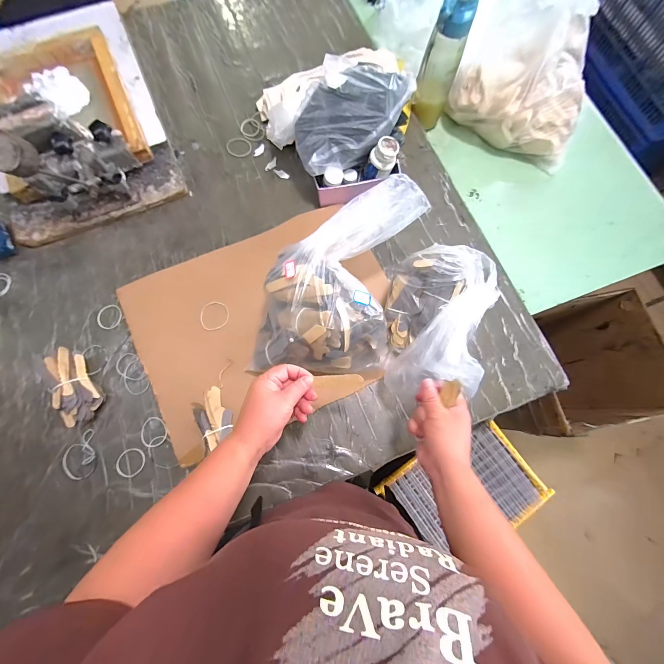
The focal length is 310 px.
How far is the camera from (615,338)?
0.817 metres

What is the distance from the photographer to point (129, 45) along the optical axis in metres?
0.714

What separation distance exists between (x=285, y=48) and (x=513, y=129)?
1.881 ft

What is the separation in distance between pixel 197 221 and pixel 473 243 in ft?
1.885

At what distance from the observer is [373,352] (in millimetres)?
501

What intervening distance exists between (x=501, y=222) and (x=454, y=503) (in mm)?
616

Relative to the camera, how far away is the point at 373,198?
1.518 ft

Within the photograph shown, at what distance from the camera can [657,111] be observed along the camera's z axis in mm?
1104

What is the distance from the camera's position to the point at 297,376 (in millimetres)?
420

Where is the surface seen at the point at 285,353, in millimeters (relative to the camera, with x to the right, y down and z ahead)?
(-71, 33, 465)

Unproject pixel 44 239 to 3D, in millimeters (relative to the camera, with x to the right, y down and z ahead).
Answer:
(-586, -188, 623)

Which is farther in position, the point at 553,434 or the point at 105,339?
the point at 553,434

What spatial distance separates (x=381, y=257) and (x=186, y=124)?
54.2cm

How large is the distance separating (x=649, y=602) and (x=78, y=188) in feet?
7.494

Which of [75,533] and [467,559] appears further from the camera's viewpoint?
[75,533]

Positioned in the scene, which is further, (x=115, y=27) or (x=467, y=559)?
(x=115, y=27)

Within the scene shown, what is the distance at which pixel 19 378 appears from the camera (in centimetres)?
56.3

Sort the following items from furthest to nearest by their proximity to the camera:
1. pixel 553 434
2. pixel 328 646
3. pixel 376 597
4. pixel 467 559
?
pixel 553 434, pixel 467 559, pixel 376 597, pixel 328 646

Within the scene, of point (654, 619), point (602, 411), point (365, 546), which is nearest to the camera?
point (365, 546)

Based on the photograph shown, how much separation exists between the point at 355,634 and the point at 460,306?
0.382 metres

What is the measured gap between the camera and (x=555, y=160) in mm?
689

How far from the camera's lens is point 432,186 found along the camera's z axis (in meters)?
0.649

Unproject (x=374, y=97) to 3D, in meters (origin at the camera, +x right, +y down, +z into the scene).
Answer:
(0.072, -0.397, 0.517)
